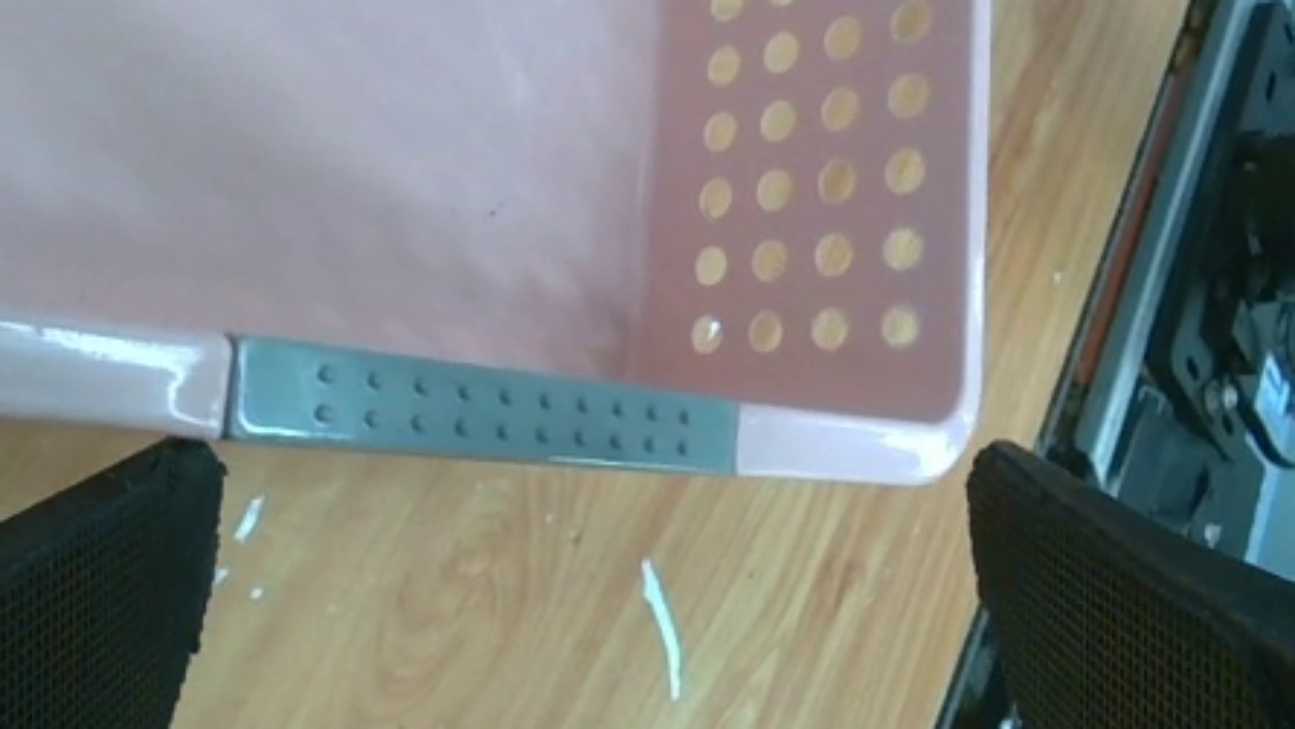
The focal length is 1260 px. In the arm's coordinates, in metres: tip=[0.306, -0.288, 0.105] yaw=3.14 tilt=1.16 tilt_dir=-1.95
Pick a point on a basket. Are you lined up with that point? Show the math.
Basket: pixel (190, 15)
Spot straight below the gripper: (528, 459)
Offset right in the image ~ -0.018 m
Offset up in the image ~ 0.077 m
Image right, in the arm's axes = (cos(yaw), sin(yaw)) = (cos(3.14), sin(3.14)) = (-1.000, 0.002)
Image up, in the arm's axes = (-sin(yaw), cos(yaw)) = (-0.002, -1.000)
Move = offset right * image right + offset up * image up = -0.018 * (-1.000, 0.002) + 0.077 * (-0.002, -1.000) = (0.018, -0.077) m
Goal = tip + move = (0.306, -0.288) + (0.018, -0.077) = (0.324, -0.365) m
Length of the move = sqrt(0.018**2 + (-0.077)**2) = 0.079 m
Lined up (within 0.02 m)? 0.079 >= 0.02, so no
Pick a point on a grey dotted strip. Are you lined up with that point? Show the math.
Grey dotted strip: pixel (320, 393)
Spot straight below the gripper: (528, 459)
Offset right in the image ~ -0.031 m
Offset up in the image ~ 0.006 m
Image right, in the arm's axes = (cos(yaw), sin(yaw)) = (cos(3.14), sin(3.14)) = (-1.000, 0.002)
Image up, in the arm's axes = (-sin(yaw), cos(yaw)) = (-0.002, -1.000)
Move = offset right * image right + offset up * image up = -0.031 * (-1.000, 0.002) + 0.006 * (-0.002, -1.000) = (0.031, -0.006) m
Goal = tip + move = (0.306, -0.288) + (0.031, -0.006) = (0.337, -0.294) m
Length of the move = sqrt(0.031**2 + (-0.006)**2) = 0.032 m
Lined up (within 0.02 m)? 0.032 >= 0.02, so no
